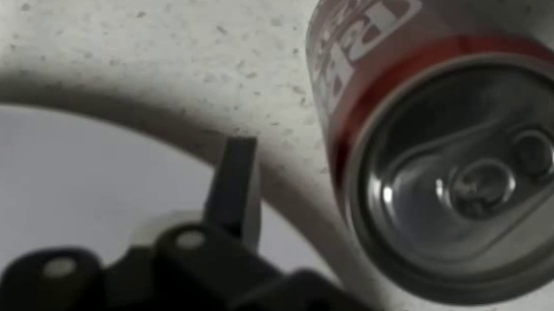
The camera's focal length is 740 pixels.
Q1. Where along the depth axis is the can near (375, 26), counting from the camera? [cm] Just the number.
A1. 16.4

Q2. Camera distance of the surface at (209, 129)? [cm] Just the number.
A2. 24.9

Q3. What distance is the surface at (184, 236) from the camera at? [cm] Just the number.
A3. 11.6

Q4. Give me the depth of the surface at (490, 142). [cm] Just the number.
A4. 13.7

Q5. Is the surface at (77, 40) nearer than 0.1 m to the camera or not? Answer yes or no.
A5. No.

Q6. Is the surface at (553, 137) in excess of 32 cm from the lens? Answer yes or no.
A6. No.

